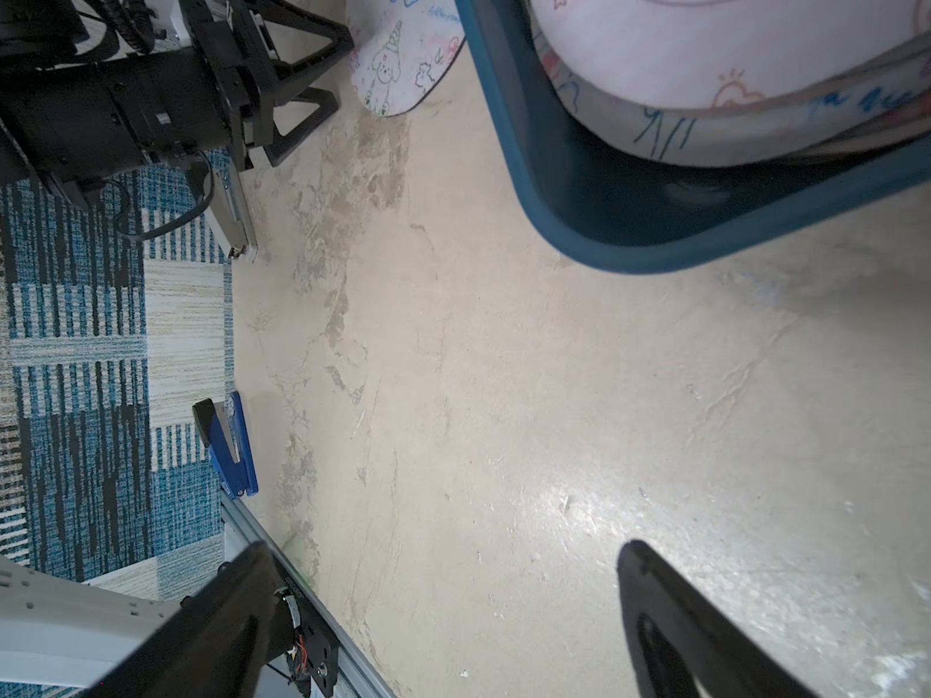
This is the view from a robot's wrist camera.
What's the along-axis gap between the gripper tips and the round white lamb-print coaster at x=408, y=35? 0.297 meters
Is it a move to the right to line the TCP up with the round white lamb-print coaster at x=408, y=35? no
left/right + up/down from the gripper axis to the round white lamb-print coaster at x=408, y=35 left by 0.031 meters, then up by 0.152 meters
